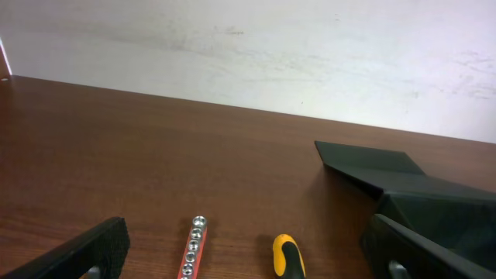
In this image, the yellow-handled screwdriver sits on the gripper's right.
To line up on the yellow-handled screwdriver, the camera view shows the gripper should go down.
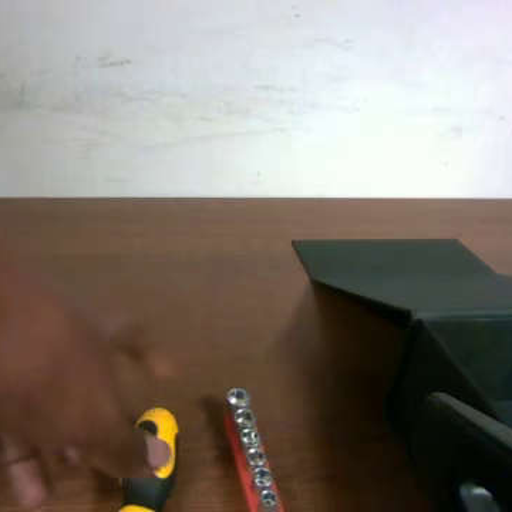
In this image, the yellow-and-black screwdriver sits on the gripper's left.
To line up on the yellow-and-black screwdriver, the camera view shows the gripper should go down.
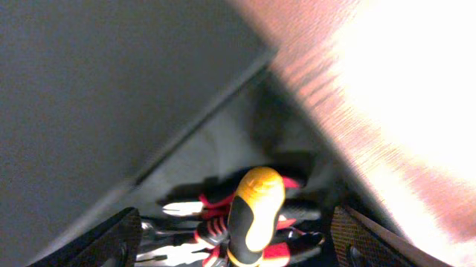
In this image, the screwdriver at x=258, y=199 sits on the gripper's right.
